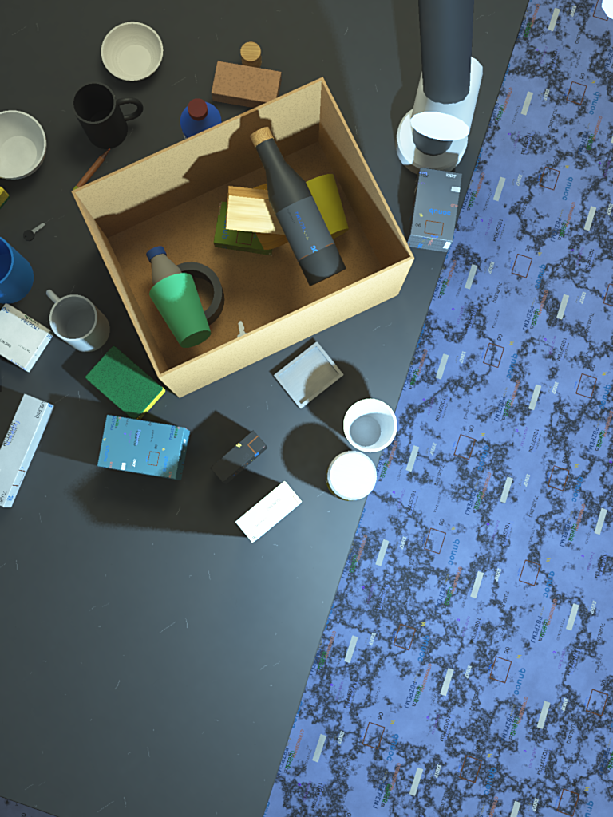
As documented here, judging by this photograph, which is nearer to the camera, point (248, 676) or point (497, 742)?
point (248, 676)

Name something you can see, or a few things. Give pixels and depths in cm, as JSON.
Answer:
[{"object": "box", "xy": [268, 511], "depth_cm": 127.3}, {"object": "bowl", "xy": [20, 144], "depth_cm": 152.5}]

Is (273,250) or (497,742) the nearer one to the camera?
(273,250)

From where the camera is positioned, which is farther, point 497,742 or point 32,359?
point 497,742

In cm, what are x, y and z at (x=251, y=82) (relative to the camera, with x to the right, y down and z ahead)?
(-9.2, -54.6, 151.3)

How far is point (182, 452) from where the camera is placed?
1.428 meters

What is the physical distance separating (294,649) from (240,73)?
37.49 inches

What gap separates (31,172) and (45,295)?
202 millimetres

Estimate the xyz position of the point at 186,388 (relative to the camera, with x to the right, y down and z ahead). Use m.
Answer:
(-0.190, -0.032, 1.429)

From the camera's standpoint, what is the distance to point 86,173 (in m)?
1.514

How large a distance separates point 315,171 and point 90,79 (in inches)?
16.46

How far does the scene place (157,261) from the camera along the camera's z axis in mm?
1416

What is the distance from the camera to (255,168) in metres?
1.518

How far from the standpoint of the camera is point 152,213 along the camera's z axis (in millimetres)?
1497

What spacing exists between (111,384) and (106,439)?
0.100 m

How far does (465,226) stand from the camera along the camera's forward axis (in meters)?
2.285

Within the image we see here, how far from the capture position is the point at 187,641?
56.58 inches

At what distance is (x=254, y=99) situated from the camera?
4.952 feet
